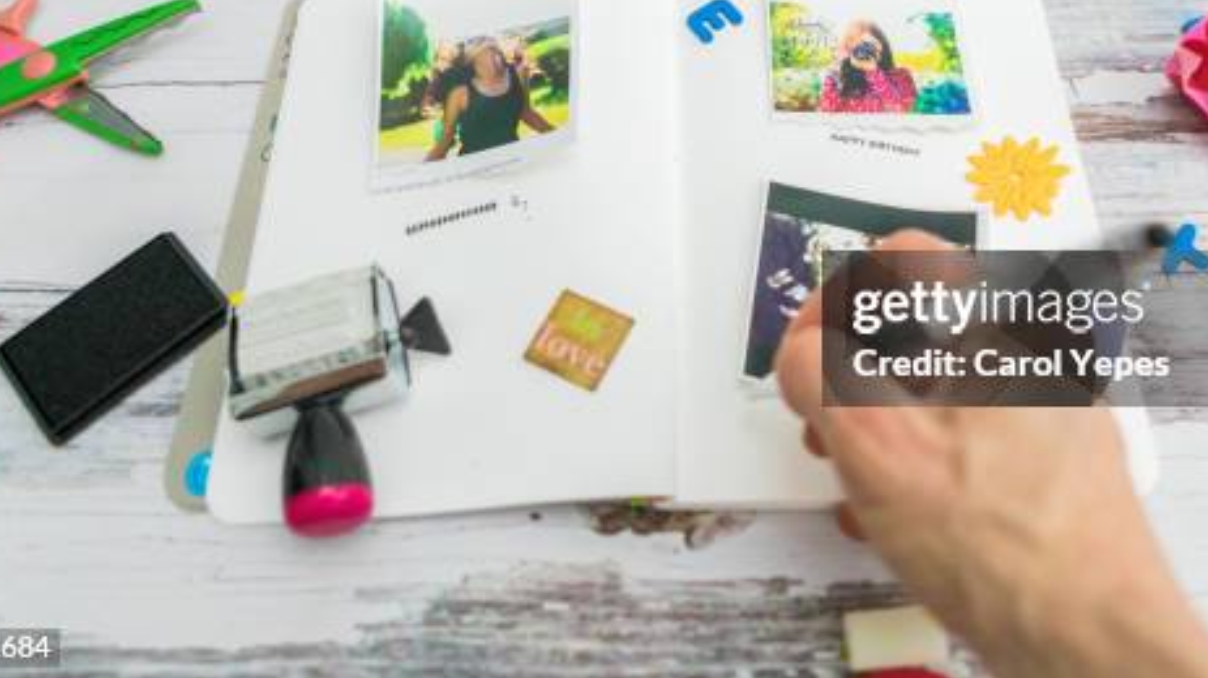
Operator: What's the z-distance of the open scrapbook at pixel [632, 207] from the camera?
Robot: 57.8 cm from the camera.
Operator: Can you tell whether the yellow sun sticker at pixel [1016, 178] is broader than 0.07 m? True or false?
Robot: False.
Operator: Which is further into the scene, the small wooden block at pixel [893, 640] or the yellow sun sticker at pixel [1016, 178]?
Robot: The yellow sun sticker, I'd say.
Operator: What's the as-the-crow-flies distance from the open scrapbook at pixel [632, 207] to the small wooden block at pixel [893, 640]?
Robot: I get 17.8 cm.
